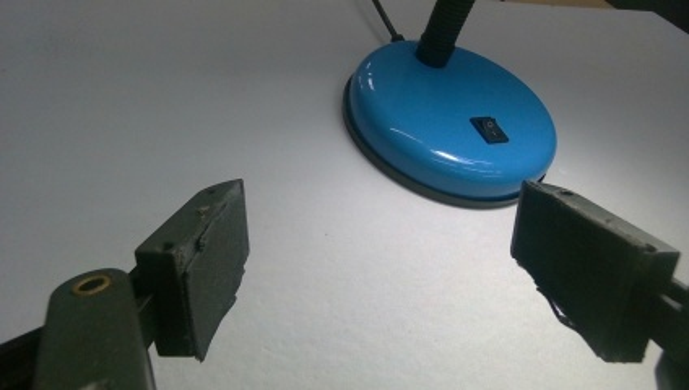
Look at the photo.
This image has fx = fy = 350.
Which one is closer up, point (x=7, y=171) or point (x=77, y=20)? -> Point (x=7, y=171).
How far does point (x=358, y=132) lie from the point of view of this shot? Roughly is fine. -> Roughly 0.21 m.
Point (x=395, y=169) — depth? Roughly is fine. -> Roughly 0.20 m.
